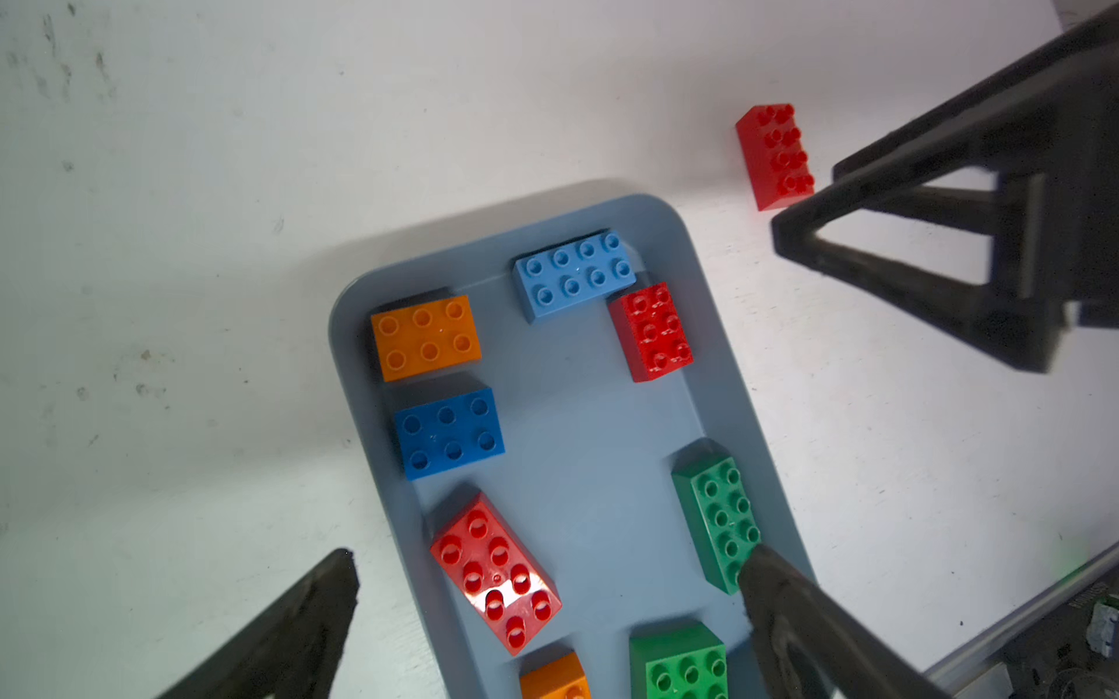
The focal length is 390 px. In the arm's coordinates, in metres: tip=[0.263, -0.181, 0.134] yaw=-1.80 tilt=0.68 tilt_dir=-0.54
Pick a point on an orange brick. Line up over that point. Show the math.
Orange brick: at (424, 336)
Going straight down, the gripper lands at: (498, 483)
Gap right in the image ≈ -0.041 m
Gap up in the image ≈ 0.071 m
Image right, in the arm's axes = (cos(yaw), sin(yaw)) = (cos(-1.80), sin(-1.80)) = (-0.227, -0.974)
Image up, in the arm's axes = (-sin(yaw), cos(yaw)) = (0.974, -0.227)
Move = gap right × image right + gap up × image up = -0.041 × (-0.227, -0.974) + 0.071 × (0.974, -0.227) = (0.078, 0.024) m
New position = tip + move = (0.263, -0.181) + (0.078, 0.024) = (0.341, -0.157) m
Length of the move = √(0.078² + 0.024²) = 0.082 m
Already lined up (within 0.02 m)? 0.082 ≥ 0.02, so no
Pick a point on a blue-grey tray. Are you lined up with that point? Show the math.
Blue-grey tray: at (597, 419)
Going straight down, the gripper lands at: (498, 483)
Gap right in the image ≈ 0.057 m
Gap up in the image ≈ 0.033 m
Image right, in the arm's axes = (cos(yaw), sin(yaw)) = (cos(-1.80), sin(-1.80)) = (-0.227, -0.974)
Image up, in the arm's axes = (-sin(yaw), cos(yaw)) = (0.974, -0.227)
Move = gap right × image right + gap up × image up = 0.057 × (-0.227, -0.974) + 0.033 × (0.974, -0.227) = (0.019, -0.063) m
New position = tip + move = (0.263, -0.181) + (0.019, -0.063) = (0.282, -0.244) m
Length of the move = √(0.019² + (-0.063)²) = 0.066 m
Lined up (within 0.02 m)? 0.066 ≥ 0.02, so no
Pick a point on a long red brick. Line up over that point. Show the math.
Long red brick: at (495, 572)
Going straight down, the gripper lands at: (498, 483)
Gap right in the image ≈ -0.003 m
Gap up in the image ≈ -0.036 m
Image right, in the arm's axes = (cos(yaw), sin(yaw)) = (cos(-1.80), sin(-1.80)) = (-0.227, -0.974)
Image up, in the arm's axes = (-sin(yaw), cos(yaw)) = (0.974, -0.227)
Move = gap right × image right + gap up × image up = -0.003 × (-0.227, -0.974) + (-0.036) × (0.974, -0.227) = (-0.034, 0.011) m
New position = tip + move = (0.263, -0.181) + (-0.034, 0.011) = (0.229, -0.170) m
Length of the move = √((-0.034)² + 0.011²) = 0.036 m
Already lined up (within 0.02 m)? 0.036 ≥ 0.02, so no
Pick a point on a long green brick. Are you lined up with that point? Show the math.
Long green brick: at (720, 524)
Going straight down, the gripper lands at: (498, 483)
Gap right in the image ≈ 0.121 m
Gap up in the image ≈ -0.022 m
Image right, in the arm's axes = (cos(yaw), sin(yaw)) = (cos(-1.80), sin(-1.80)) = (-0.227, -0.974)
Image up, in the arm's axes = (-sin(yaw), cos(yaw)) = (0.974, -0.227)
Move = gap right × image right + gap up × image up = 0.121 × (-0.227, -0.974) + (-0.022) × (0.974, -0.227) = (-0.049, -0.113) m
New position = tip + move = (0.263, -0.181) + (-0.049, -0.113) = (0.214, -0.294) m
Length of the move = √((-0.049)² + (-0.113)²) = 0.123 m
Lined up (within 0.02 m)? 0.123 ≥ 0.02, so no
